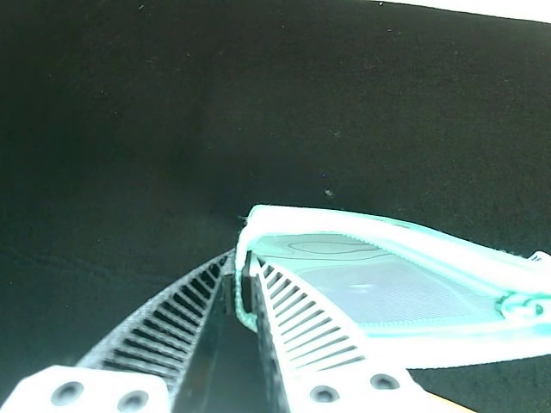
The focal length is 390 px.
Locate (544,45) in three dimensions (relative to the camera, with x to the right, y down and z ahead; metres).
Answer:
(0.209, -0.127, 0.301)

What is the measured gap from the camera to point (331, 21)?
30.9cm

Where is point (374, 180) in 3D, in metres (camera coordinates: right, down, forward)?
(0.072, -0.020, 0.283)

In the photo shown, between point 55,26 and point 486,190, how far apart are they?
345 mm

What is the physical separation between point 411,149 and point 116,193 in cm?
21.8

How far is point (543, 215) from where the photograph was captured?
275mm

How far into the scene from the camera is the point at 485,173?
0.283 meters

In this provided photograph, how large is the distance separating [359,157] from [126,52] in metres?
0.195

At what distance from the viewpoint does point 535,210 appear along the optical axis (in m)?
0.276

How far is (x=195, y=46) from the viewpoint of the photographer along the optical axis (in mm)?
304

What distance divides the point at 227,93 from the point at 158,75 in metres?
0.055

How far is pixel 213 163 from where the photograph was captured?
28.7 centimetres

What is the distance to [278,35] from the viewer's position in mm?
307

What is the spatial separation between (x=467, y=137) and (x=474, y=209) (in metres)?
0.055

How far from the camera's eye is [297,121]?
294mm

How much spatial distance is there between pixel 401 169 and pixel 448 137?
44 mm

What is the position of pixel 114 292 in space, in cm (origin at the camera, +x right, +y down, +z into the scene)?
(-10.9, 5.7, 26.6)

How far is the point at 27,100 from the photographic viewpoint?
0.287 m
